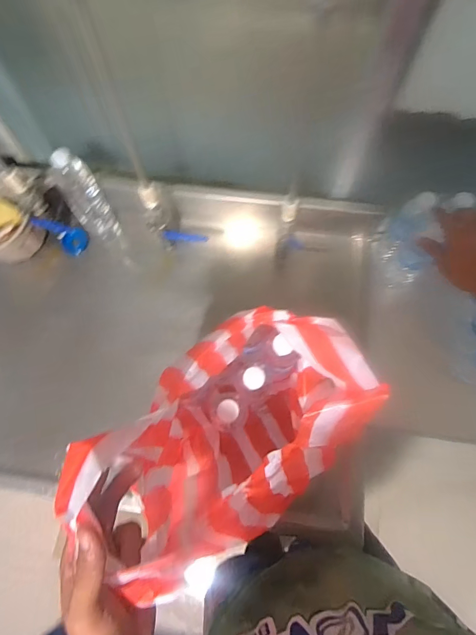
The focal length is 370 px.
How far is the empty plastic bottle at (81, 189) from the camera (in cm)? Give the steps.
Edge pixels: (56, 148), (109, 240)
True span ≈ 21.8 cm
Apparent span = sqrt((109 - 56)^2 + (240 - 148)^2) = 106 px
Depth = focal length * true span / apparent span = 370 * 21.8 / 106 = 76.1 cm
